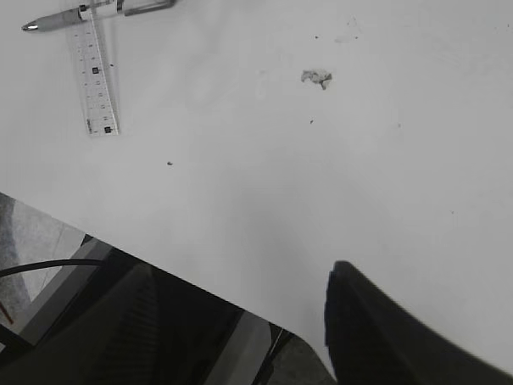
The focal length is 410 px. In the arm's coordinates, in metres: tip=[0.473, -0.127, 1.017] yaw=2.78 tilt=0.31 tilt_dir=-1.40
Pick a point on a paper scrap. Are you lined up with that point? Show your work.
Paper scrap: pixel (316, 77)
Where the gripper would land: (277, 173)
Offset right in the image ≈ 0.030 m
Offset up in the image ≈ 0.077 m
Image right, in the arm's axes = (cos(yaw), sin(yaw)) = (cos(2.78), sin(2.78)) = (-0.935, 0.354)
Image up, in the arm's axes = (-sin(yaw), cos(yaw)) = (-0.354, -0.935)
Move = offset right × image right + offset up × image up = 0.030 × (-0.935, 0.354) + 0.077 × (-0.354, -0.935) = (-0.055, -0.061) m
New position = tip + move = (0.473, -0.127) + (-0.055, -0.061) = (0.418, -0.188) m
Distance to move = √((-0.055)² + (-0.061)²) = 0.082 m
Lined up (within 0.02 m)? 0.082 ≥ 0.02, so no
